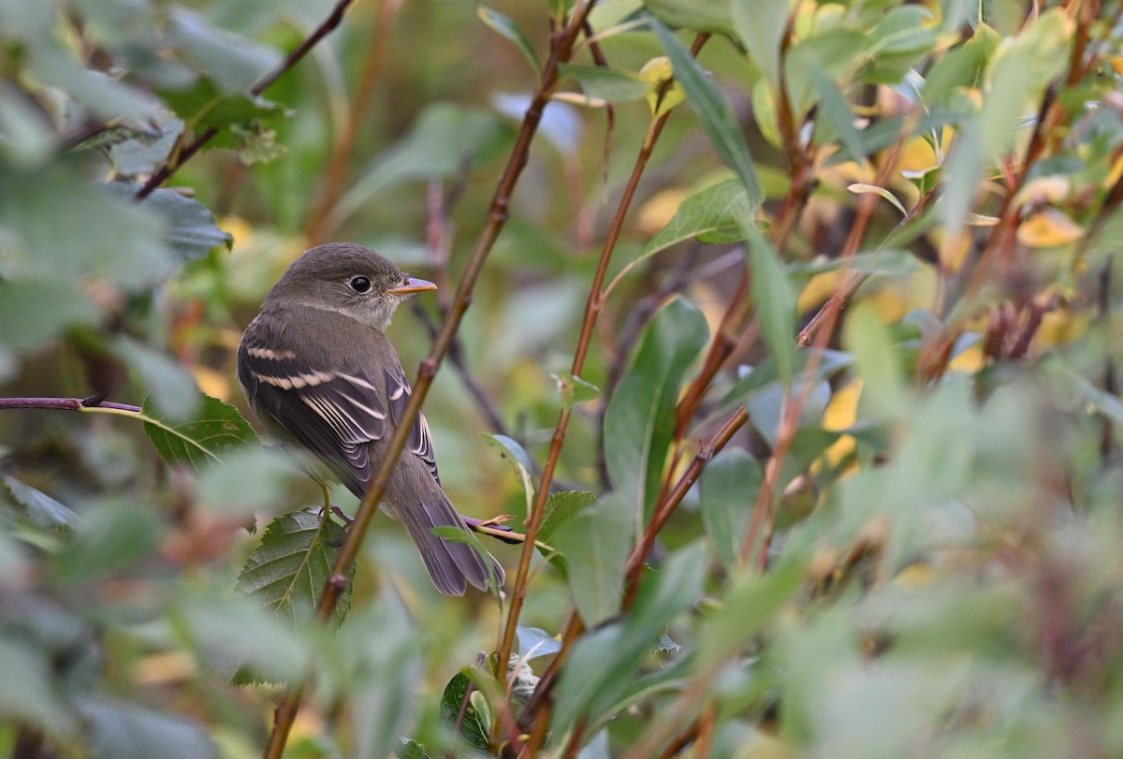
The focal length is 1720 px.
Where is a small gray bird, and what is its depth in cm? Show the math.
Position in the image: (353, 392)
Opposite edges: (288, 268), (450, 594)
Span in the image = √((450 − 288)² + (594 − 268)²) = 364 px
True span ≈ 12.3 cm
Depth = focal length × true span / span in the image = 1720 × 12.3 / 364 = 58.1 cm
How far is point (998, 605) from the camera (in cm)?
28.6
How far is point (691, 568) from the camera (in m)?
0.310
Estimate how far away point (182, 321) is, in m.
0.577
